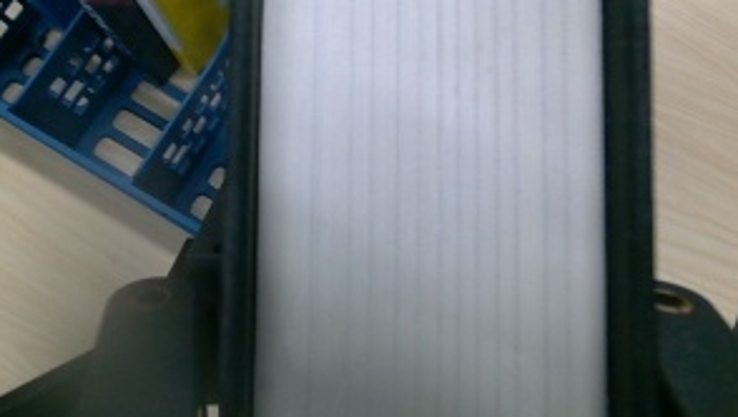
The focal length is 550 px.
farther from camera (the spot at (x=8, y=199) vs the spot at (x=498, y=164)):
The spot at (x=8, y=199).
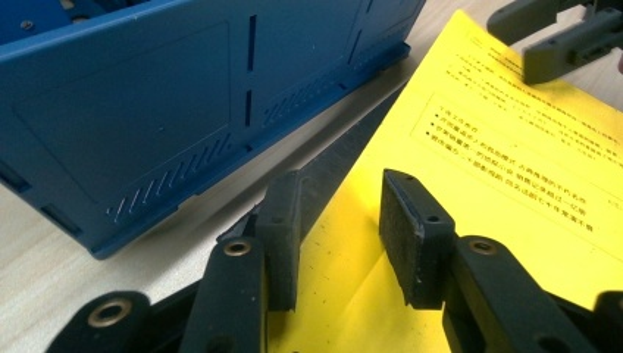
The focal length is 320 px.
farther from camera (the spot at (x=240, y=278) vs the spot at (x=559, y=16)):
The spot at (x=559, y=16).
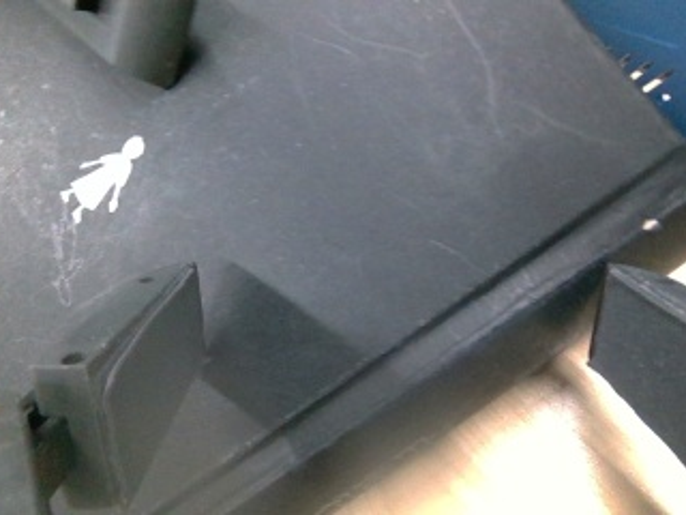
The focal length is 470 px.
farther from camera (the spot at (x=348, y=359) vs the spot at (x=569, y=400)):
The spot at (x=569, y=400).
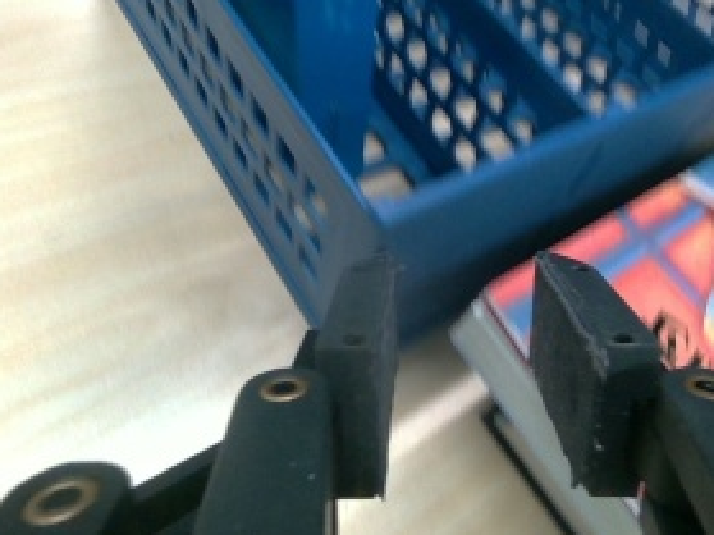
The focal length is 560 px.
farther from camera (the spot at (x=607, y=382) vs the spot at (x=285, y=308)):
The spot at (x=285, y=308).
